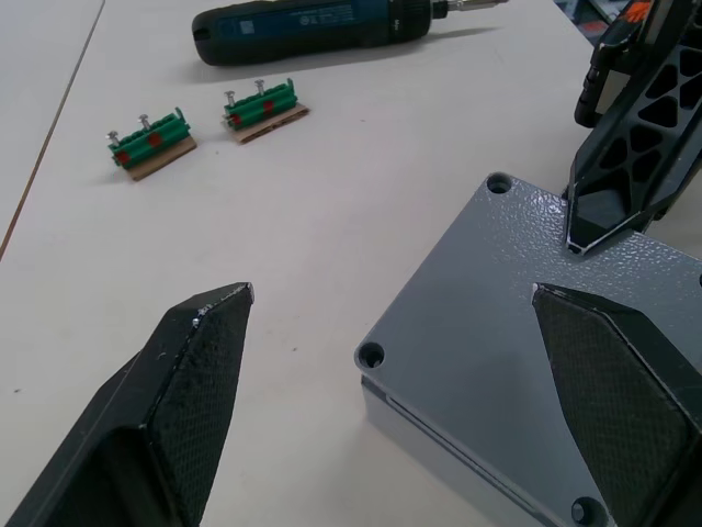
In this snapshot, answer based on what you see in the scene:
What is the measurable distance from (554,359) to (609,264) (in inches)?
2.05

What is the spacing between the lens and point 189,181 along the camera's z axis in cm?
25.2

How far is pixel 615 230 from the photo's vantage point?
127 mm

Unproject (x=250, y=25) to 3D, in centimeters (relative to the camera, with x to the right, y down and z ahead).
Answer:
(-6.9, -16.0, 29.0)

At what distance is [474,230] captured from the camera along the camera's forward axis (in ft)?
0.426

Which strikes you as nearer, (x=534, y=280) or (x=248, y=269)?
(x=534, y=280)

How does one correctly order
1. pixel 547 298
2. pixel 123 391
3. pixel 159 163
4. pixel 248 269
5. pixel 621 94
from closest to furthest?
pixel 123 391 → pixel 547 298 → pixel 621 94 → pixel 248 269 → pixel 159 163

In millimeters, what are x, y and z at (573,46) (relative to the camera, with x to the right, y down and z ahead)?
(157, -152, 304)

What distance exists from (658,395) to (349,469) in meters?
0.120

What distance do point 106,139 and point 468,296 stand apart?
0.268m

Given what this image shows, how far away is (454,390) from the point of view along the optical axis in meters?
0.110

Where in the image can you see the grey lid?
(516, 362)

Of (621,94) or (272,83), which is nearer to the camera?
(621,94)

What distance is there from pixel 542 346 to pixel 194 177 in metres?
0.215

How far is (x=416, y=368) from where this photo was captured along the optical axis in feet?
0.377

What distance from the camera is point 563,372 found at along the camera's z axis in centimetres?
8.7

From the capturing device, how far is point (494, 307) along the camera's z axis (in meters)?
0.119

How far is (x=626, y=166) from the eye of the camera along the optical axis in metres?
0.128
